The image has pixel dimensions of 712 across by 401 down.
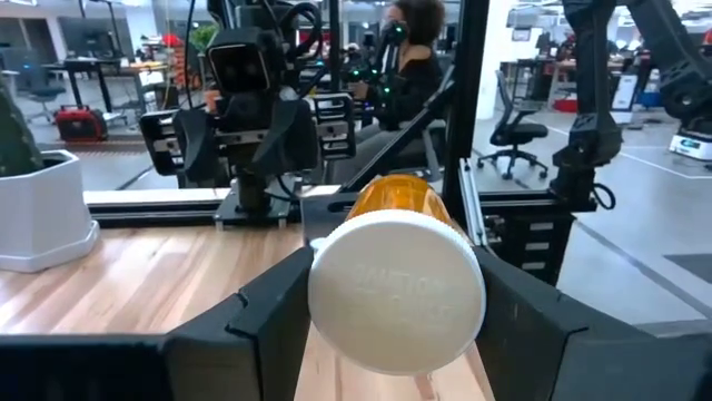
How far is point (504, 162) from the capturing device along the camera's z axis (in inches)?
154.41

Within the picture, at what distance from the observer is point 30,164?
19.56 inches

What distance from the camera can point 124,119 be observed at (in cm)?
485.0

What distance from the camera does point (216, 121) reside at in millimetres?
312

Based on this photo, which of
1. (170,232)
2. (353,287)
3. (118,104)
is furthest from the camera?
(118,104)

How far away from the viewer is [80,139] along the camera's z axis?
183.48 inches

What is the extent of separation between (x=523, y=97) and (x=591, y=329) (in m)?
5.86

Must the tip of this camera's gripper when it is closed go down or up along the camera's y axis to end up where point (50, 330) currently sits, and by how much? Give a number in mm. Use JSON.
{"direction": "down", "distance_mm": 123}

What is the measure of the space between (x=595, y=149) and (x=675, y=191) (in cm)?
396.5

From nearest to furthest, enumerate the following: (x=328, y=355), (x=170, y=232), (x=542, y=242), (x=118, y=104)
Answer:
1. (x=328, y=355)
2. (x=170, y=232)
3. (x=542, y=242)
4. (x=118, y=104)

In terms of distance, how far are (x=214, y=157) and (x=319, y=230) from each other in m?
0.23

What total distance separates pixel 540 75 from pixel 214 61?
5.78 metres

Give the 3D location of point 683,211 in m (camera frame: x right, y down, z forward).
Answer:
(2.843, 0.067, 3.114)

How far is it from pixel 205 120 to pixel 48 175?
0.35m

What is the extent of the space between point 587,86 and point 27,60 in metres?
6.22

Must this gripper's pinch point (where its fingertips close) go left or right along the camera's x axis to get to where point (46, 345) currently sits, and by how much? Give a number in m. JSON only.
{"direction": "left", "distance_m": 0.040}

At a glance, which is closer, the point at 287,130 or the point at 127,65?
the point at 287,130

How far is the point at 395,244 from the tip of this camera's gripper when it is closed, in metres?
0.02

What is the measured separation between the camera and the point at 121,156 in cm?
391.8

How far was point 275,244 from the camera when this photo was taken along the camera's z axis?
1.920 feet

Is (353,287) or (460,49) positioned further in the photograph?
(460,49)

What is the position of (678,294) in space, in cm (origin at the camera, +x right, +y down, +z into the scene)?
(182.7, 52.1, 203.6)

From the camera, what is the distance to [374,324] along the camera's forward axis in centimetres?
9.2

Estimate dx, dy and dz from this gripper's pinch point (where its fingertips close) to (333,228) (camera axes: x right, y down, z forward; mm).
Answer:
(-46, 17, 404)

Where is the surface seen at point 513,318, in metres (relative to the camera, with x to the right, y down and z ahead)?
(0.032, 0.024, 0.075)

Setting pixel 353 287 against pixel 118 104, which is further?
pixel 118 104

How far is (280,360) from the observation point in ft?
0.25
